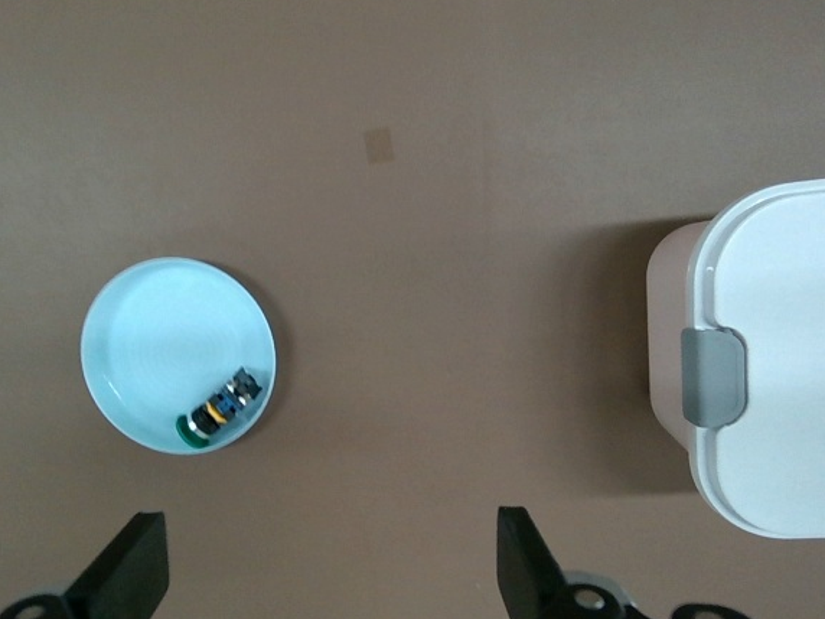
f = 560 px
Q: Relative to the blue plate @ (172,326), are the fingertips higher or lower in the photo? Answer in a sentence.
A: The fingertips are lower in the photo.
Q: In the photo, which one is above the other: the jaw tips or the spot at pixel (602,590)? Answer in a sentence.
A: The jaw tips appear above the spot at pixel (602,590) in the photo.
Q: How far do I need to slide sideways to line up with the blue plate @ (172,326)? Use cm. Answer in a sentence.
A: Centering the tool tip on the blue plate @ (172,326) calls for a sideways translation of 17.9 centimeters to the left.
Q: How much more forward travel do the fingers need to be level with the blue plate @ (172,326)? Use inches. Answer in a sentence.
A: In the gripper's forward direction, the gap from the tips to the blue plate @ (172,326) measures 14.5 inches.
